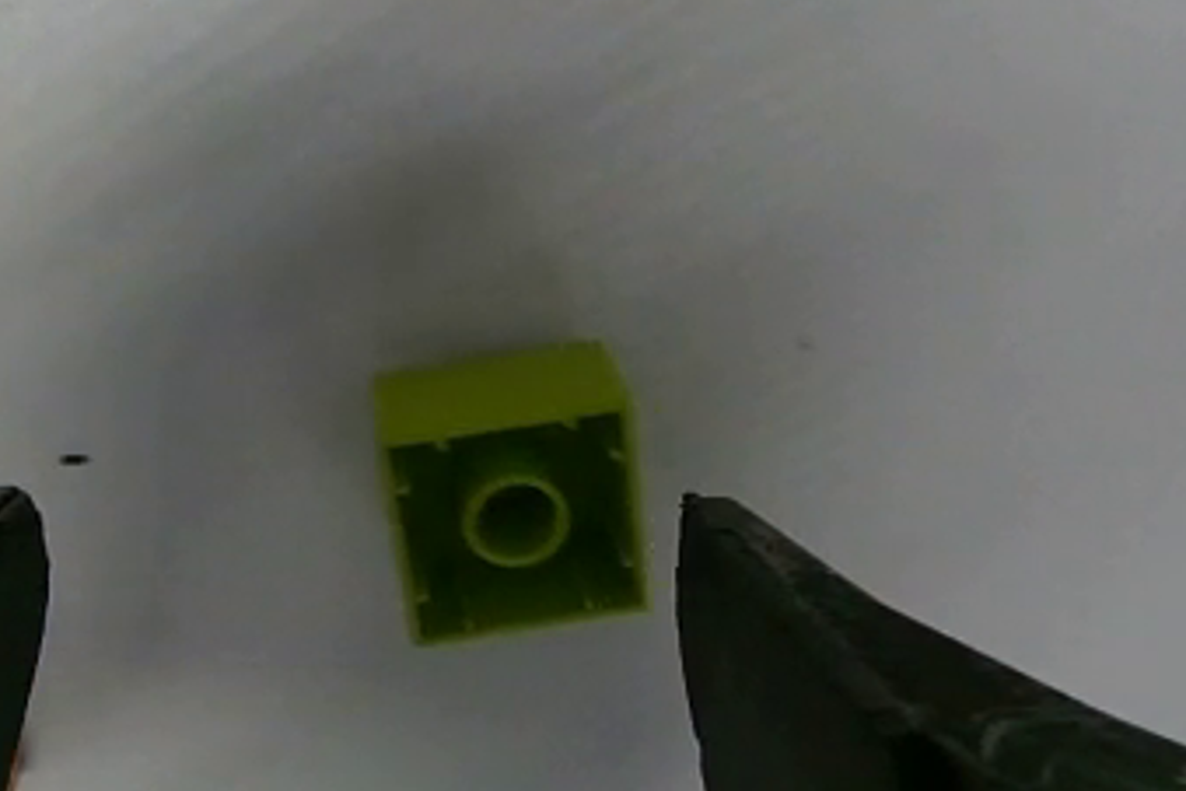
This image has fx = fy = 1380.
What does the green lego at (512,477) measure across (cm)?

In reality, the green lego at (512,477) is 3.1 centimeters wide.

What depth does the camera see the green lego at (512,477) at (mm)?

The distance from the camera to the green lego at (512,477) is 172 millimeters.

